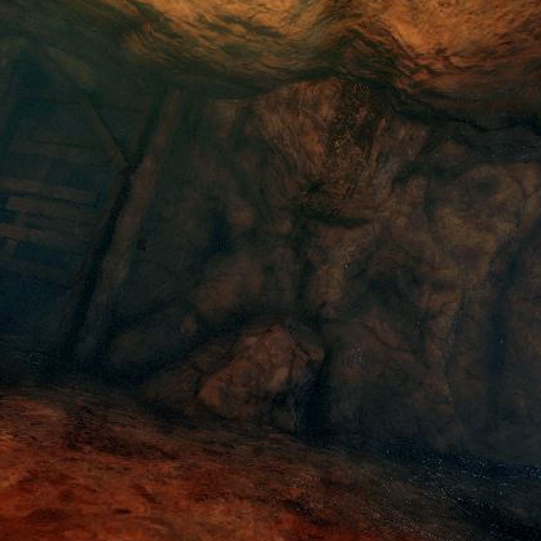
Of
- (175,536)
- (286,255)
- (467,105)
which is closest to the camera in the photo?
(175,536)

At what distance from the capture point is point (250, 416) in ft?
16.8

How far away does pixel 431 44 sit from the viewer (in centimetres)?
413

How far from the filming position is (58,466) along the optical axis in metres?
2.85

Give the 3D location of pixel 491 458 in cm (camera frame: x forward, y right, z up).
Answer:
(671, 363, -306)

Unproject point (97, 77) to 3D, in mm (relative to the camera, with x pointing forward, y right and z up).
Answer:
(8027, -3273, 3741)

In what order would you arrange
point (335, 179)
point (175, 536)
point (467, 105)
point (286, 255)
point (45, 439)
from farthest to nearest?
1. point (286, 255)
2. point (335, 179)
3. point (467, 105)
4. point (45, 439)
5. point (175, 536)

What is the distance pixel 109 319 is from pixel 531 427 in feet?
24.8

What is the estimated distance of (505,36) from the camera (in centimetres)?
371

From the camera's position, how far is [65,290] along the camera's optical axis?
29.6 ft

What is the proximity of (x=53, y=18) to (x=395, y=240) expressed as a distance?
258 inches

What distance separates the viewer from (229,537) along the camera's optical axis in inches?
98.1

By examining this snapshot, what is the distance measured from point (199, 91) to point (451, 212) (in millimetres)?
4911

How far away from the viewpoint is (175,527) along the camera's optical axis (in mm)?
2474

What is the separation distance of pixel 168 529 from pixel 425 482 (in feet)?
9.94

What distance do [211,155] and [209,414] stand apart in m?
4.47

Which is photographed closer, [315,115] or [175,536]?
[175,536]

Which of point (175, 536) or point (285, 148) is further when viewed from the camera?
point (285, 148)

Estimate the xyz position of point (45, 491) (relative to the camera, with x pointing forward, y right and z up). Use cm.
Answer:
(260, -126, -124)

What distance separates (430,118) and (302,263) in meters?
3.26

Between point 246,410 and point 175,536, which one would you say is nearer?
point 175,536

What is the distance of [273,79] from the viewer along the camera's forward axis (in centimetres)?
575

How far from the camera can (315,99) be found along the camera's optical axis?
5958 millimetres
